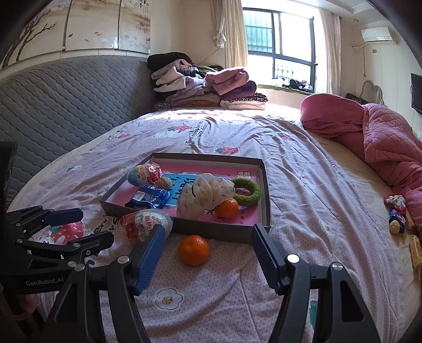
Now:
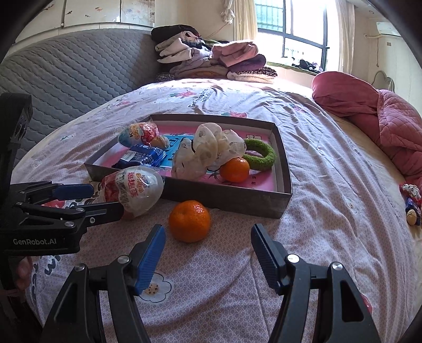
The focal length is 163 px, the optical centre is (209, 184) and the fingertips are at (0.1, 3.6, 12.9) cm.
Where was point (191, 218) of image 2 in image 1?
[195, 248]
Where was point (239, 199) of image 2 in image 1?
[230, 232]
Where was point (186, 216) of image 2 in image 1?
[191, 247]
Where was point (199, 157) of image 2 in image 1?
[198, 202]
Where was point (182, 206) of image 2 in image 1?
[187, 240]
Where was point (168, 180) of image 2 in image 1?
[175, 220]
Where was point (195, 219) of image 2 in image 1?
[197, 248]
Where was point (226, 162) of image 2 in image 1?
[219, 204]
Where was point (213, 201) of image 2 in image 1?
[210, 235]
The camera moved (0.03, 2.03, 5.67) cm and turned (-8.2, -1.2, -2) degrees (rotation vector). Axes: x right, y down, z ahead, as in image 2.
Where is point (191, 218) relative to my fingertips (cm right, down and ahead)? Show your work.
In image 1: (195, 248)
Lens distortion: small
With the camera's turn undone = (195, 248) rotated by (8.2, 1.2, 2) degrees = (197, 222)
Shift in x = 197 - 191 = 6 px, too small to triangulate
Depth by eye ≈ 13.9 cm
Right of the camera = (x - centre x) × depth / focal length = (191 - 209) × 13.9 / 163 = -1.5 cm
Down from the camera = (y - centre y) × depth / focal length = (218 - 184) × 13.9 / 163 = 2.9 cm
From the fingertips = (right, down, depth) - fingertips = (-1.5, 2.9, 13.9) - (0.1, 3.6, 12.9) = (-1.6, -0.7, 1.0) cm
If I closed now, would that point be between the fingertips? maybe
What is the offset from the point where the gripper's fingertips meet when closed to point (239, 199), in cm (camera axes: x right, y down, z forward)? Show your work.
In image 1: (230, 232)
Lens distortion: small
With the camera's turn undone = (230, 232) rotated by (8.2, 1.2, 2) degrees = (232, 208)
Shift in y = 208 - 199 = 9 px, too small to triangulate
Depth by eye ≈ 16.7 cm
Right of the camera = (x - centre x) × depth / focal length = (239 - 209) × 16.7 / 163 = 3.1 cm
Down from the camera = (y - centre y) × depth / focal length = (199 - 184) × 16.7 / 163 = 1.5 cm
From the fingertips = (right, down, depth) - fingertips = (3.1, 1.5, 16.7) - (0.1, 3.6, 12.9) = (3.0, -2.1, 3.8) cm
If I closed now, would that point be between the fingertips? no
